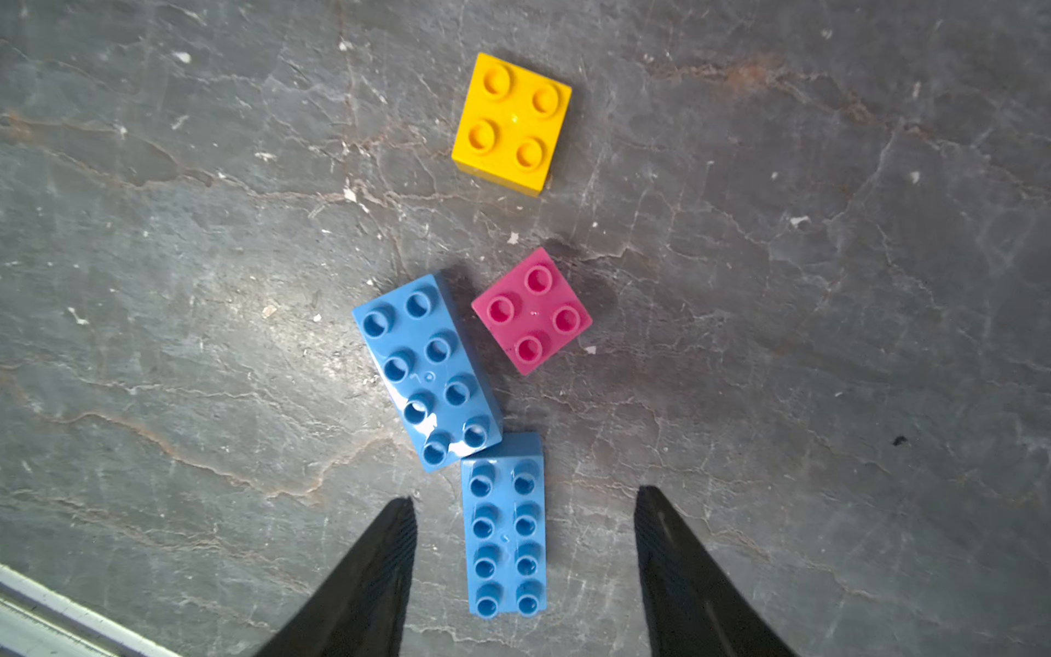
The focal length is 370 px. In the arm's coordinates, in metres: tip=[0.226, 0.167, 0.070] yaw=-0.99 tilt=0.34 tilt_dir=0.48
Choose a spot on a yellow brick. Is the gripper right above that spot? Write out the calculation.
Yellow brick: pixel (516, 103)
Going straight down, the gripper lands at: (514, 438)
Offset right in the image: about 0.000 m
Offset up in the image: about 0.111 m
Image right, in the arm's axes = (cos(yaw), sin(yaw)) = (cos(-0.99), sin(-0.99)) = (0.549, -0.836)
Image up, in the arm's axes = (-sin(yaw), cos(yaw)) = (0.836, 0.549)
Move = offset right * image right + offset up * image up = 0.000 * (0.549, -0.836) + 0.111 * (0.836, 0.549) = (0.093, 0.061) m
New position = tip + move = (0.226, 0.167) + (0.093, 0.061) = (0.319, 0.228) m
Distance to move = sqrt(0.093^2 + 0.061^2) = 0.111 m
Lined up (within 0.02 m)? 0.111 >= 0.02, so no
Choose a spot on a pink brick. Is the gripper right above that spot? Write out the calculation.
Pink brick: pixel (531, 311)
Going straight down, the gripper lands at: (514, 438)
Offset right in the image: about 0.006 m
Offset up in the image: about 0.049 m
Image right, in the arm's axes = (cos(yaw), sin(yaw)) = (cos(-0.99), sin(-0.99)) = (0.549, -0.836)
Image up, in the arm's axes = (-sin(yaw), cos(yaw)) = (0.836, 0.549)
Move = offset right * image right + offset up * image up = 0.006 * (0.549, -0.836) + 0.049 * (0.836, 0.549) = (0.044, 0.022) m
New position = tip + move = (0.226, 0.167) + (0.044, 0.022) = (0.270, 0.189) m
Distance to move = sqrt(0.044^2 + 0.022^2) = 0.049 m
Lined up (within 0.02 m)? 0.049 >= 0.02, so no
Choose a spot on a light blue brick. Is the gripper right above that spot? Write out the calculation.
Light blue brick: pixel (432, 375)
Going straight down, the gripper lands at: (514, 438)
Offset right in the image: about -0.029 m
Offset up in the image: about 0.026 m
Image right, in the arm's axes = (cos(yaw), sin(yaw)) = (cos(-0.99), sin(-0.99)) = (0.549, -0.836)
Image up, in the arm's axes = (-sin(yaw), cos(yaw)) = (0.836, 0.549)
Move = offset right * image right + offset up * image up = -0.029 * (0.549, -0.836) + 0.026 * (0.836, 0.549) = (0.006, 0.039) m
New position = tip + move = (0.226, 0.167) + (0.006, 0.039) = (0.232, 0.206) m
Distance to move = sqrt(0.006^2 + 0.039^2) = 0.039 m
Lined up (within 0.02 m)? 0.039 >= 0.02, so no
